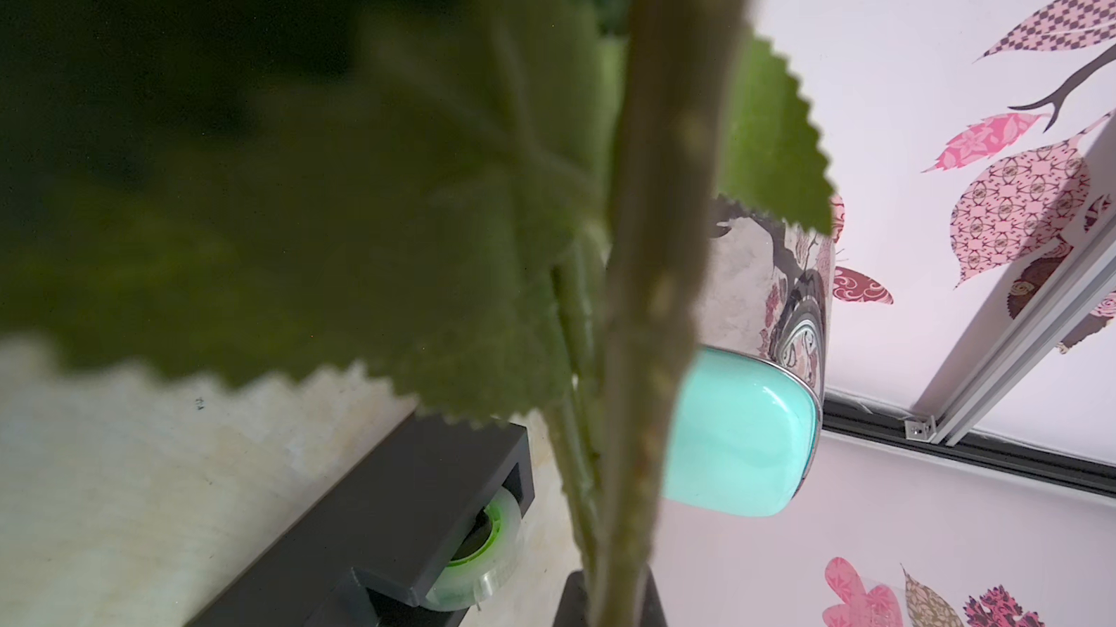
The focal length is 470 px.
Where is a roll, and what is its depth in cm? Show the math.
Pixel: (485, 558)
Edges: (462, 542), (510, 574)
Size in the image = sqrt((510 - 462)^2 + (574 - 542)^2) = 58 px
Actual size ≈ 2.2 cm
Distance from the camera = focal length * actual size / size in the image = 470 * 2.2 / 58 = 17.8 cm
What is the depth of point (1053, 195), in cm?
41.8
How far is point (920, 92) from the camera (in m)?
0.391
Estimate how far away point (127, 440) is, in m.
0.121
